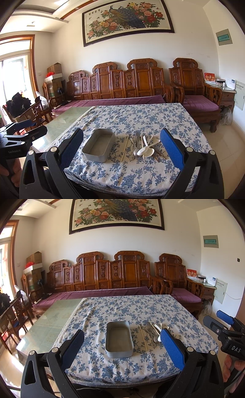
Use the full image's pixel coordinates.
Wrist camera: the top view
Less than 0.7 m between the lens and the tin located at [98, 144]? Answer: Yes
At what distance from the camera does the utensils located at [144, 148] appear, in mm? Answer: 386 mm
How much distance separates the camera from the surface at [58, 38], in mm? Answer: 1678 mm
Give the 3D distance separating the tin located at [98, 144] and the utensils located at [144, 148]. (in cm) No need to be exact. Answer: 26 cm
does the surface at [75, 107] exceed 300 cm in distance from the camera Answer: No
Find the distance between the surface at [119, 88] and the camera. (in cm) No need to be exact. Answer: 166 cm
